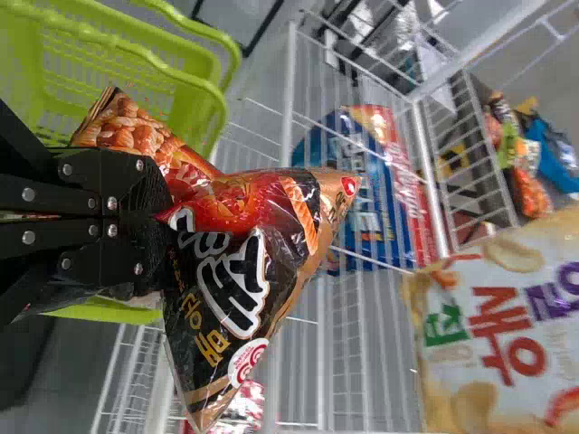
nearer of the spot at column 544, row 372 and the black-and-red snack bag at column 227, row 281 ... black-and-red snack bag at column 227, row 281
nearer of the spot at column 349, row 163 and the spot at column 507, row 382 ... spot at column 507, row 382
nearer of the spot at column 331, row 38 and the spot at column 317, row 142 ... spot at column 317, row 142
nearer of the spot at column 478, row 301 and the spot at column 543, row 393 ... spot at column 543, row 393
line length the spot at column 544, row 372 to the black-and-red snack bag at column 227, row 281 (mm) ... 262
